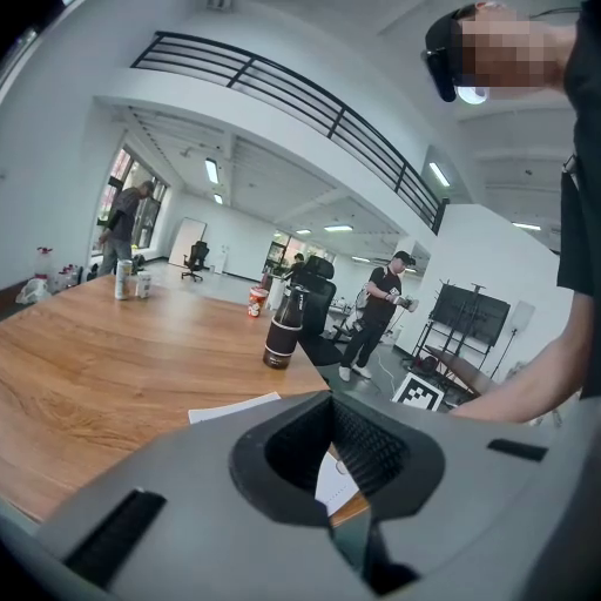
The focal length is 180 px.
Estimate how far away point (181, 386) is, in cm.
29.6
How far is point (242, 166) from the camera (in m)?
2.836
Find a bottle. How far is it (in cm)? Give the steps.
Location: (285, 326)
Edge pixels: (272, 322), (299, 331)
Apparent size = √((299 - 272)² + (331 - 322)²) = 28 px
Actual size ≈ 7.9 cm
Distance from the camera = focal length × actual size / apparent size = 180 × 7.9 / 28 = 50.8 cm
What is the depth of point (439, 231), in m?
3.568
